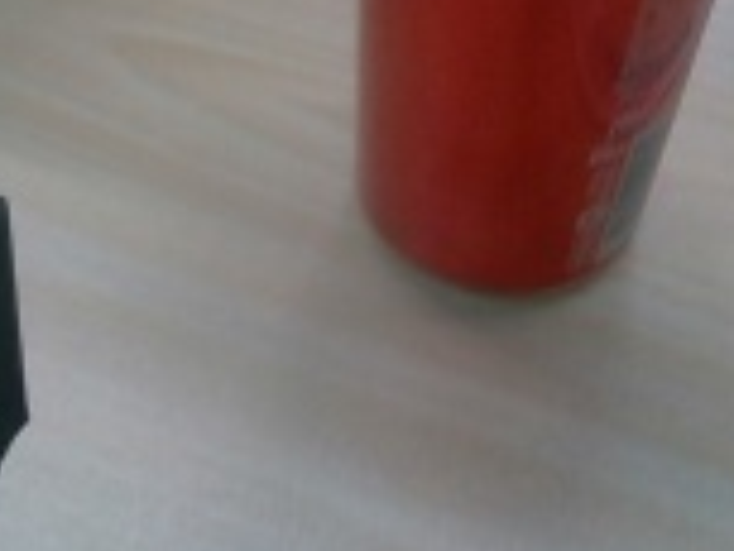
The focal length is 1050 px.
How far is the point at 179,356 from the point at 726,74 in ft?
0.454

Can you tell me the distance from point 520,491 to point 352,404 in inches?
1.25

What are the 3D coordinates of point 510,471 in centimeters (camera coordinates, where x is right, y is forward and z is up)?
(2.4, 18.0, -3.2)

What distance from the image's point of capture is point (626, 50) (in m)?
0.149

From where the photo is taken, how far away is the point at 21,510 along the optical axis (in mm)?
173

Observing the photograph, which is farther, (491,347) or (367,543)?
(491,347)

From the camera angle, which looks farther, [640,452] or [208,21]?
[208,21]

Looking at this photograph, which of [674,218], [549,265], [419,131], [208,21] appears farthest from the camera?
[208,21]

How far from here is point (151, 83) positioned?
9.09 inches

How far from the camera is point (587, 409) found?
18.7cm

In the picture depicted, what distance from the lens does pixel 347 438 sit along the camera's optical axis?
182 mm

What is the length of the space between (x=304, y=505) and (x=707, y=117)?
123mm

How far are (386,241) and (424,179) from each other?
0.094 feet

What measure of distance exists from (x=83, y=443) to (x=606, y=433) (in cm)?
9.0

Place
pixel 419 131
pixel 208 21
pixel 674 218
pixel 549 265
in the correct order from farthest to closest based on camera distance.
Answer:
pixel 208 21 → pixel 674 218 → pixel 549 265 → pixel 419 131

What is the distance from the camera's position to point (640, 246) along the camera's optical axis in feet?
0.682

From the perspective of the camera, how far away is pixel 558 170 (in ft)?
0.555

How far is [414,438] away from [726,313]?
6.5 cm

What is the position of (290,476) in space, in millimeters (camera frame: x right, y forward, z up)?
(-13, 178, -33)

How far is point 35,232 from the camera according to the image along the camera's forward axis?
206 mm

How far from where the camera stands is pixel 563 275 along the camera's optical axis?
194mm

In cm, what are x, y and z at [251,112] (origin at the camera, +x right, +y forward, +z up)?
(-2.5, 22.6, 3.6)

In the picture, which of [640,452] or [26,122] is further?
[26,122]
